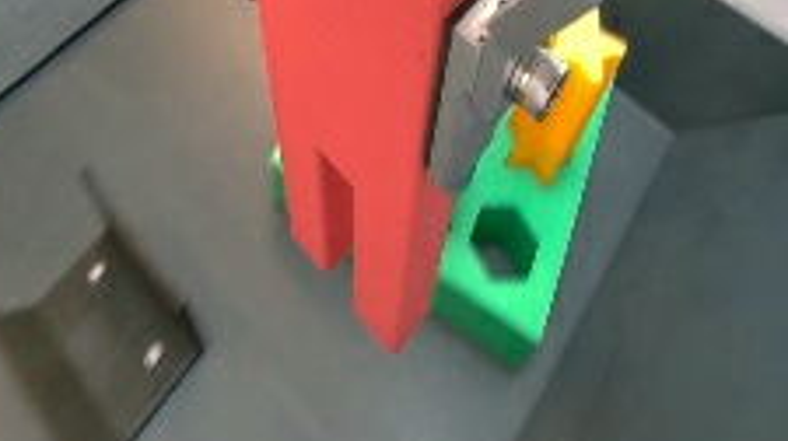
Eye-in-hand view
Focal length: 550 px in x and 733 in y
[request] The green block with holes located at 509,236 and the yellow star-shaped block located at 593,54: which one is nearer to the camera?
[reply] the yellow star-shaped block
